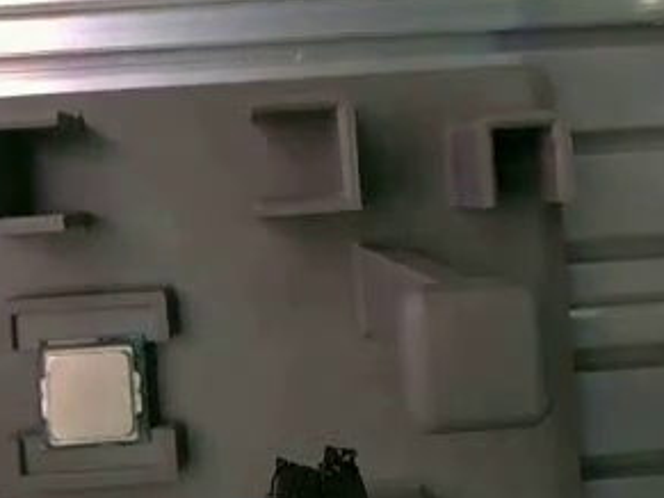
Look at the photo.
How wide is the small square silver-topped cpu from the gripper's point of view?
A. 10.2 cm
B. 3.4 cm
C. 5.9 cm
B
Estimate how far from the lens the small square silver-topped cpu is.
A. 14.4 cm
B. 44.7 cm
C. 30.6 cm
D. 21.0 cm
C
